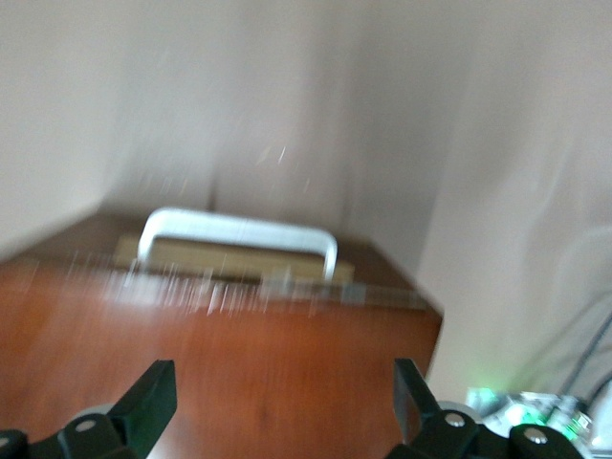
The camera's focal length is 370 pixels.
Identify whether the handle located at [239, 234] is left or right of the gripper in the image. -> left
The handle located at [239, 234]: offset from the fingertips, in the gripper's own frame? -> 5.2 cm to the left, 4.7 cm up, 17.0 cm forward
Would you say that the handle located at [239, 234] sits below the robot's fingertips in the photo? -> nope
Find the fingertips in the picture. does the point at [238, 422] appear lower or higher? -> lower
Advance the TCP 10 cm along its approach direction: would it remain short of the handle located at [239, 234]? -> yep
